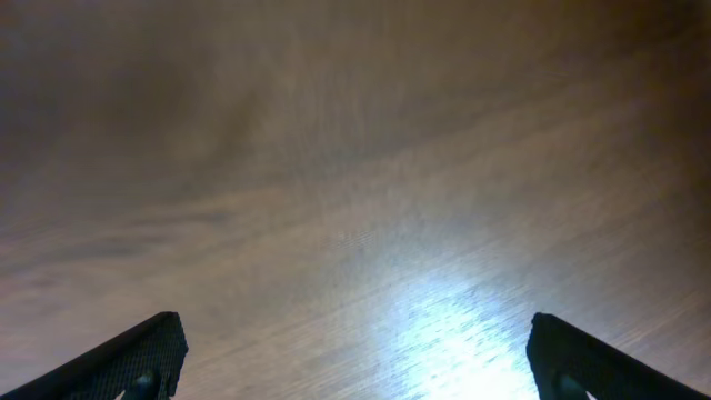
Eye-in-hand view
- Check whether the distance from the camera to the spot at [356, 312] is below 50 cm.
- yes
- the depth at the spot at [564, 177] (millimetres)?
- 249 mm
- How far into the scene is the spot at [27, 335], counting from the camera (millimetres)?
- 187 mm
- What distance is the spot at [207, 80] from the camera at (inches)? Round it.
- 8 in
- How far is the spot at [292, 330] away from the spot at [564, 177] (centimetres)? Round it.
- 21 cm
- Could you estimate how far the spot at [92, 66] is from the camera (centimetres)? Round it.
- 19 cm
